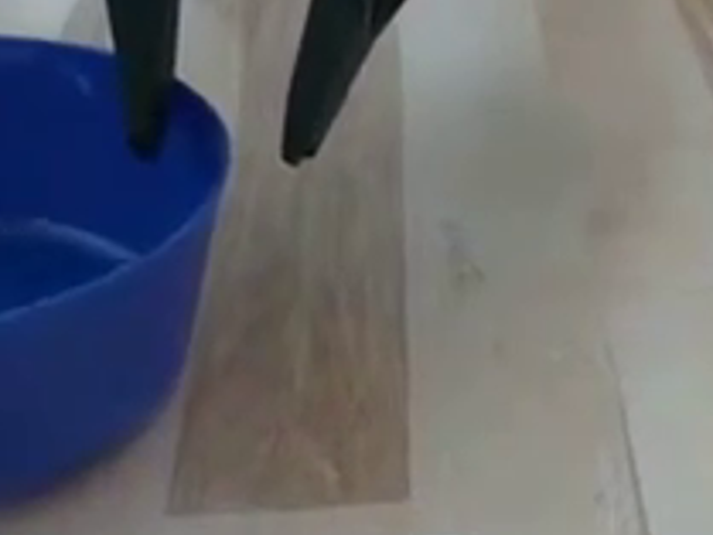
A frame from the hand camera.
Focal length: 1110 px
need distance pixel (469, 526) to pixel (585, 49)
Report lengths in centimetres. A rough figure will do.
18cm.
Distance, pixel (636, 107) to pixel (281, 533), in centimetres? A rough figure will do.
16cm.
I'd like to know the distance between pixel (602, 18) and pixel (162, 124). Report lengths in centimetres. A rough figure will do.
16cm.
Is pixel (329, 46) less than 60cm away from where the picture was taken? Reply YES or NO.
YES.
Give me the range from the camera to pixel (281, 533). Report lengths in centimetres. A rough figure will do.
20cm.
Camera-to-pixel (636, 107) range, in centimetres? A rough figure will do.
30cm.
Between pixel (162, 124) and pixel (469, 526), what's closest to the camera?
Pixel (469, 526).
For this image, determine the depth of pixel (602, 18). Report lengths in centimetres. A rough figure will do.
34cm.
